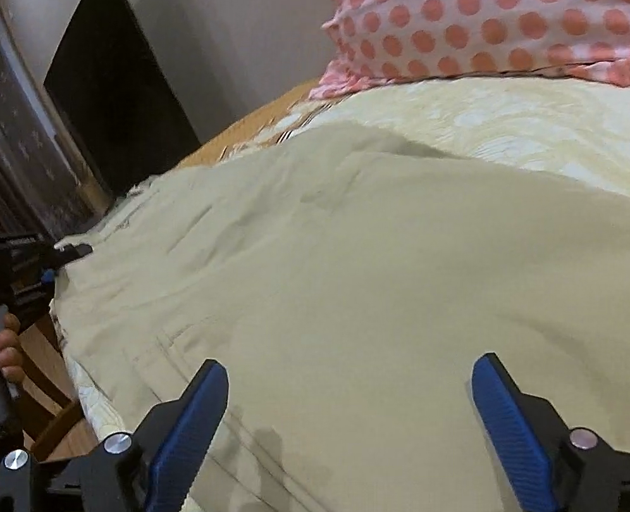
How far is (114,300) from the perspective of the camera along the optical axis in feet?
0.900

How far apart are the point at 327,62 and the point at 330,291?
0.636 m

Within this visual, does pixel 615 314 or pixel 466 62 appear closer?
pixel 615 314

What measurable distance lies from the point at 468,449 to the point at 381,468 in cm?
2.9

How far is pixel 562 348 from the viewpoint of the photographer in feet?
0.377

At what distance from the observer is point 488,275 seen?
0.155m

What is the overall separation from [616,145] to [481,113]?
0.416 ft

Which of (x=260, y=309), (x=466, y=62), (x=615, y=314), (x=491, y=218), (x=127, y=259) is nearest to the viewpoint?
(x=615, y=314)

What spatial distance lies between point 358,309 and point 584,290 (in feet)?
0.324

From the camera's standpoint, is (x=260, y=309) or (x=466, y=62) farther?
(x=466, y=62)

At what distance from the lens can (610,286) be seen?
12.0 cm

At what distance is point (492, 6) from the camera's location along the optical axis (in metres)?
0.312

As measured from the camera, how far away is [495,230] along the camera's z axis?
0.544 feet

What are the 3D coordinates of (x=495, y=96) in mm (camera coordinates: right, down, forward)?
(164, -149, 312)

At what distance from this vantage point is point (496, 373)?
95 millimetres

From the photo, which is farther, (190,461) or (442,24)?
(442,24)

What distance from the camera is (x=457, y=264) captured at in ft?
0.544

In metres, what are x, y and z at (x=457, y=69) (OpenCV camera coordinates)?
(0.157, -0.213, 0.386)

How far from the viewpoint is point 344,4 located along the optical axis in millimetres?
450

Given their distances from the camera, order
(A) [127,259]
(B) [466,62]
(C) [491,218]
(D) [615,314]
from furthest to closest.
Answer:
(B) [466,62]
(A) [127,259]
(C) [491,218]
(D) [615,314]

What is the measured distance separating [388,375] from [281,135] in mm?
374

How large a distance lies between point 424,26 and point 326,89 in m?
0.196

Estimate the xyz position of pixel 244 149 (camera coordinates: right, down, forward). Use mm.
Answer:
(-91, -135, 480)
